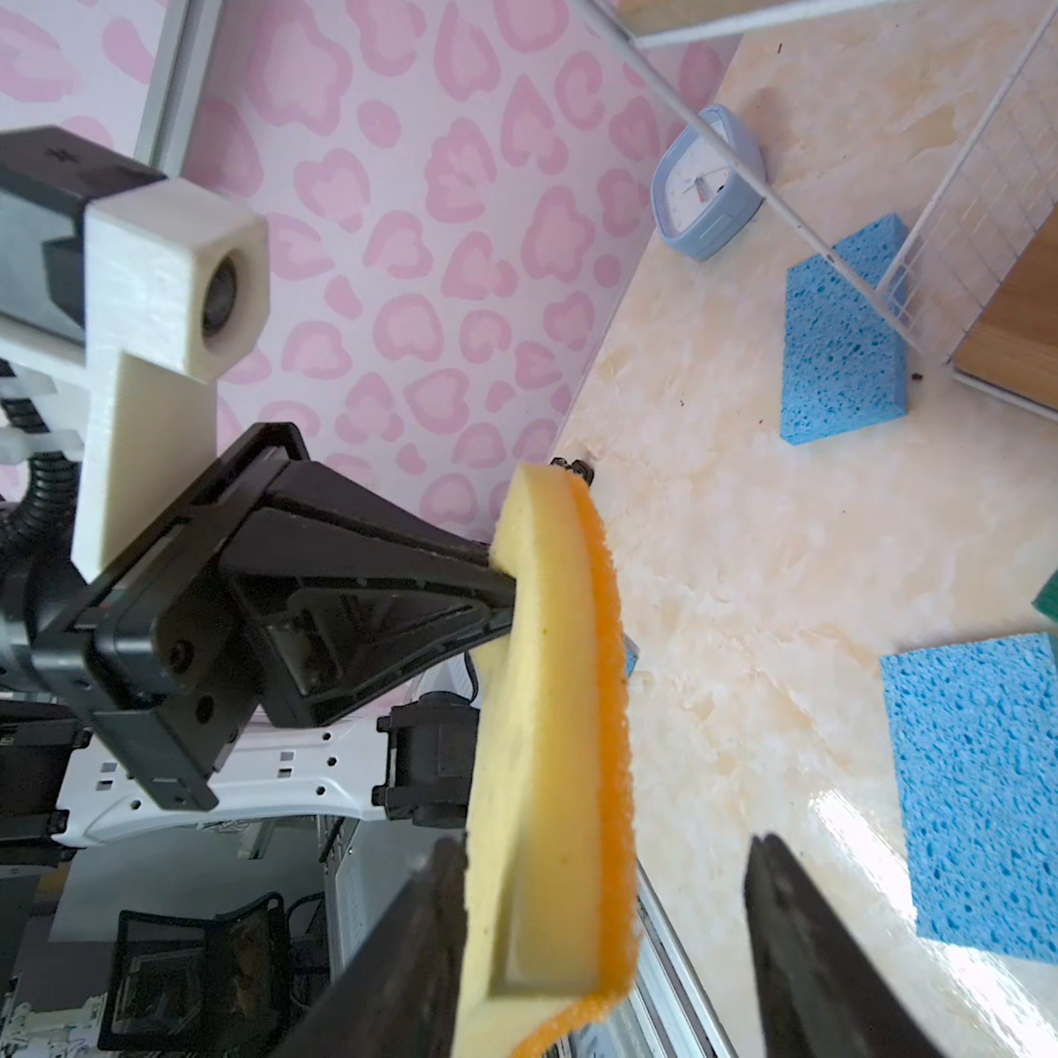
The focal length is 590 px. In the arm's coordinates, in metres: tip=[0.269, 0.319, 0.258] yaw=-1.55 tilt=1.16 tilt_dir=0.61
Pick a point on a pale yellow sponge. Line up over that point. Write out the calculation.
Pale yellow sponge: pixel (550, 839)
Where the gripper would land: (604, 869)
Offset right in the picture ≈ -0.006 m
Offset up in the picture ≈ 0.003 m
Picture right, in the arm's axes = (cos(yaw), sin(yaw)) = (cos(-1.55), sin(-1.55)) = (0.021, -1.000)
Picture up, in the arm's axes = (-sin(yaw), cos(yaw)) = (1.000, 0.021)
Move = offset right × picture right + offset up × picture up = -0.006 × (0.021, -1.000) + 0.003 × (1.000, 0.021) = (0.003, 0.006) m
Goal = tip + move = (0.269, 0.319) + (0.003, 0.006) = (0.272, 0.325) m
Length of the move = √(0.003² + 0.006²) = 0.007 m
Lined up to begin with (within 0.02 m)? 0.007 < 0.02, so yes
